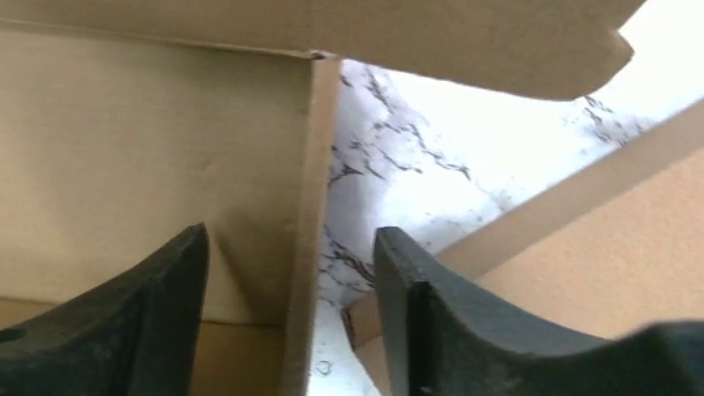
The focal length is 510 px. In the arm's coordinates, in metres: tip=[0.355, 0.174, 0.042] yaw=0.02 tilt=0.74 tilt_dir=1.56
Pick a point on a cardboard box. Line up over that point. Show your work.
Cardboard box: pixel (616, 250)
Where the gripper would land: (290, 234)
Gap right in the picture: about 0.094 m
Gap up in the picture: about -0.005 m
Picture right, in the arm's axes = (cos(yaw), sin(yaw)) = (cos(0.02), sin(0.02)) = (1.000, 0.020)
Picture up, in the arm's axes = (-sin(yaw), cos(yaw)) = (-0.020, 1.000)
Move = gap right * picture right + gap up * picture up = 0.094 * (1.000, 0.020) + (-0.005) * (-0.020, 1.000) = (0.094, -0.003) m
New position = tip + move = (0.355, 0.174) + (0.094, -0.003) = (0.449, 0.171) m
Length of the move = sqrt(0.094^2 + (-0.003)^2) = 0.094 m
Lined up before moving (within 0.02 m)? 0.094 >= 0.02, so no
